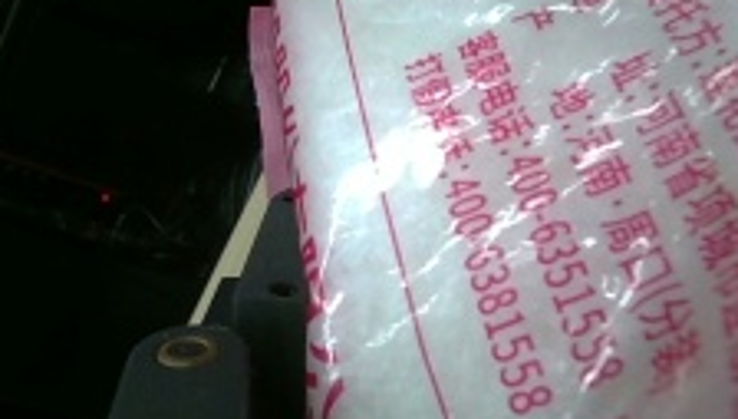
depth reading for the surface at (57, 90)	1.61 m
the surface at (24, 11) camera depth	1.08 m
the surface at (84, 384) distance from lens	1.40 m
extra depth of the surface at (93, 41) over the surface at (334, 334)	1.41 m
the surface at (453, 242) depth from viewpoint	0.08 m
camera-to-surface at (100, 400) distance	1.41 m
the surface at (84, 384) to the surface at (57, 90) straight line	0.65 m
